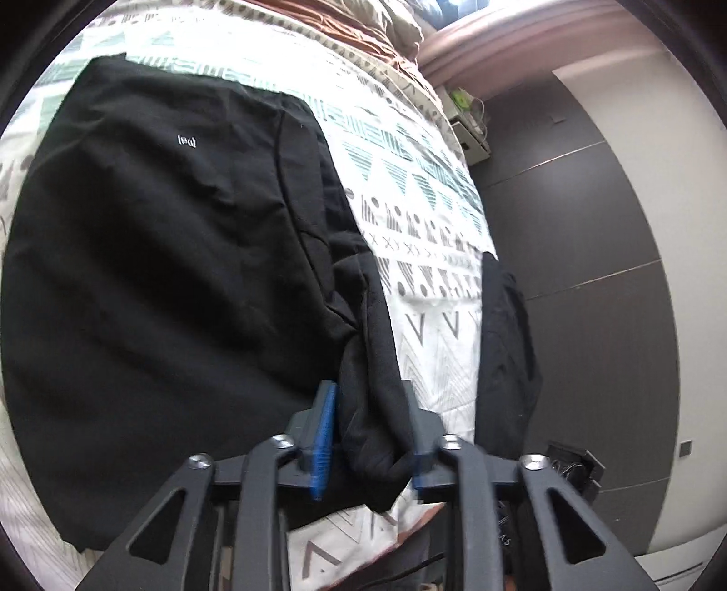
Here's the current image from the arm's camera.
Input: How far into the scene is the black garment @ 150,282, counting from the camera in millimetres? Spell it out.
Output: Ninety-four millimetres.
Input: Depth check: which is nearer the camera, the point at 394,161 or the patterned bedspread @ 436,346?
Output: The patterned bedspread @ 436,346.
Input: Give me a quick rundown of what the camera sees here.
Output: A black garment is spread out on a bed with a patterned cover, and the gripper's two fingers are over its near edge. More dark fabric hangs at the side of the bed. Beyond that are a dark tiled floor and a pale wall.
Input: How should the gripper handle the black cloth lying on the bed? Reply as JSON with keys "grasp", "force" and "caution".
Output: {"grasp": "pinch a loose fold or edge", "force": "light but firm enough not to slip", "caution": "avoid catching the bed cover underneath"}
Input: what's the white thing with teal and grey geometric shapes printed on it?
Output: a bed cover
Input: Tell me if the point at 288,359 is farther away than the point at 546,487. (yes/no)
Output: Yes.
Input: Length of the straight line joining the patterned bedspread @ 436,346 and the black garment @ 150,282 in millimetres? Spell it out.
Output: Three hundred sixteen millimetres.
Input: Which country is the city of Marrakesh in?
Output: Morocco
